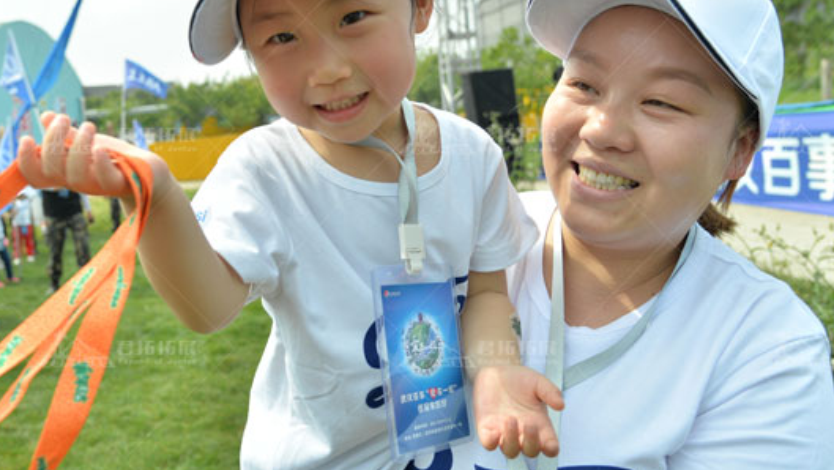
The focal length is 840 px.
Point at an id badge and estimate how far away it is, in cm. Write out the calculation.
Location: (421, 360)
Edges: (401, 265), (432, 450)
Apparent span = √((432 - 401)² + (450 - 265)²) = 188 px
Real span ≈ 15.2 cm
Distance from the camera = focal length × real span / apparent span = 840 × 15.2 / 188 = 67.9 cm
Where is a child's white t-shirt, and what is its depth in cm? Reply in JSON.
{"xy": [333, 308], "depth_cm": 66.6}
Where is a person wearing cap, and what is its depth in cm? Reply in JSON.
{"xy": [331, 202], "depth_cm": 68.0}
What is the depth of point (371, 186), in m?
0.685
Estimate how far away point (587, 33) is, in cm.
67.0
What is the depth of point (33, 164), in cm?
51.3
